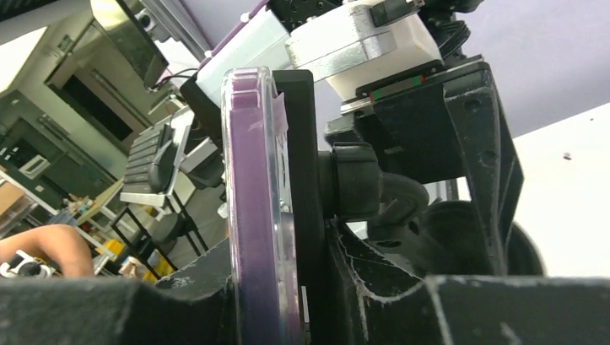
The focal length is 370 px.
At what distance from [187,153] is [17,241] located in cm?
43.7

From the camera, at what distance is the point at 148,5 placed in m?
0.702

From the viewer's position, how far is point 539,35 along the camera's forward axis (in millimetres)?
603

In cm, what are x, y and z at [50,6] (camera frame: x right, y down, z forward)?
(-277.3, -180.9, 387.5)

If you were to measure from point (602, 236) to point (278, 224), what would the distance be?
529 millimetres

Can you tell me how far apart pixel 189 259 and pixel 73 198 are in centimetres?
535.9

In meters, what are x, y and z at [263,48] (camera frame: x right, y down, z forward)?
(-0.038, -0.114, 0.333)

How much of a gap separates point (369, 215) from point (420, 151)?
0.345ft

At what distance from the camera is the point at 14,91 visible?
4.283 m

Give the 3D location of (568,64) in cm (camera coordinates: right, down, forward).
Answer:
(44.5, -18.3, 62.0)

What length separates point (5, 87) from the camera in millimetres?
4245

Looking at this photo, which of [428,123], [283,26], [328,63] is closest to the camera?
[328,63]

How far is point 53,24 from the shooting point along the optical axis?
4.275 metres

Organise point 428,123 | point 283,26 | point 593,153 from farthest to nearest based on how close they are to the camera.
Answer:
point 593,153
point 283,26
point 428,123

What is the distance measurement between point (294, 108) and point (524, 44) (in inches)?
26.03

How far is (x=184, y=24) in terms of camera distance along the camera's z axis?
714 millimetres

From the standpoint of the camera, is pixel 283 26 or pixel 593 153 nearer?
pixel 283 26

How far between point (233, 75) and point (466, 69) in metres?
0.140

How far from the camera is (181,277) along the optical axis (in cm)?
7.8

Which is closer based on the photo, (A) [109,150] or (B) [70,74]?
(B) [70,74]

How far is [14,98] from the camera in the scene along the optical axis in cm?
428.6

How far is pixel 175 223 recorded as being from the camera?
234.8 centimetres

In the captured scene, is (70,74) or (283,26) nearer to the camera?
(283,26)
